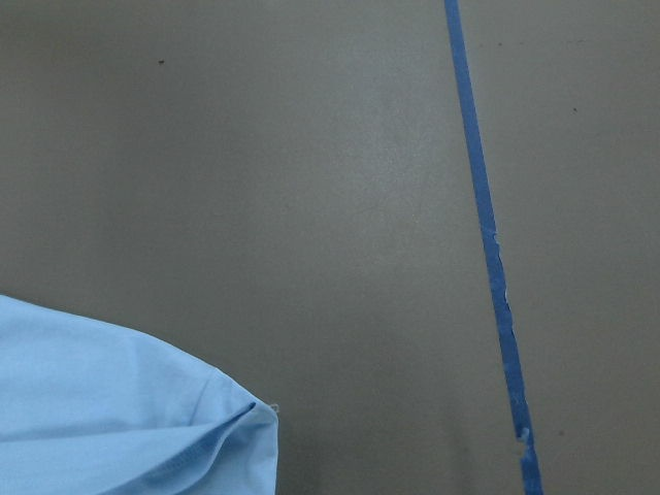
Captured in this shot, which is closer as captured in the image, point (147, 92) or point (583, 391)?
point (583, 391)

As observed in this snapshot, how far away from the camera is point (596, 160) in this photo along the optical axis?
12.81 inches

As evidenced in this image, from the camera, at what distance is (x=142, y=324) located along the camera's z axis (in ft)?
0.938

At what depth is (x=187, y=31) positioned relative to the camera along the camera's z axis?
35.3 cm

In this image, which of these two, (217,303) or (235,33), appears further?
(235,33)

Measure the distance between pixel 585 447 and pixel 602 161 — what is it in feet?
0.608

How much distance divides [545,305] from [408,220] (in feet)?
0.323

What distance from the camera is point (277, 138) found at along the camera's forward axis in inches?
12.85

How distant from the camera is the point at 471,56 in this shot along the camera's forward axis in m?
0.350

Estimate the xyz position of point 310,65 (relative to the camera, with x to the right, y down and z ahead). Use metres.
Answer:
(-0.015, -0.131, 0.345)

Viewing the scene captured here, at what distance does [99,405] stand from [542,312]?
0.267 metres

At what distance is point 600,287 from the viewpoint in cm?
29.8

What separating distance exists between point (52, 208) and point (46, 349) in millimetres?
90

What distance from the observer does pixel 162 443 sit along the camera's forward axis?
263 millimetres

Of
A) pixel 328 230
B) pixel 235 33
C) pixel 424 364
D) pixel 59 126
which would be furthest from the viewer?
pixel 235 33

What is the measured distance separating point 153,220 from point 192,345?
0.086 meters

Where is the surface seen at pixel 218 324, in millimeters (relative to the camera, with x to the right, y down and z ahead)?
(-68, 47, 287)

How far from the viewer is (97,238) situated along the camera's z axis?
30.2 cm

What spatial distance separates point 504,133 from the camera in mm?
330

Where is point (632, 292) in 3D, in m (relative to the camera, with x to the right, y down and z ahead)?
(0.188, 0.029, 0.297)

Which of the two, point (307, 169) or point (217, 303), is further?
point (307, 169)

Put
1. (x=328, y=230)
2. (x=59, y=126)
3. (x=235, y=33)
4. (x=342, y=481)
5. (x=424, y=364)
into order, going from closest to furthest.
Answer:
(x=342, y=481), (x=424, y=364), (x=328, y=230), (x=59, y=126), (x=235, y=33)

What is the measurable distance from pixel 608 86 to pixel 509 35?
0.080 metres
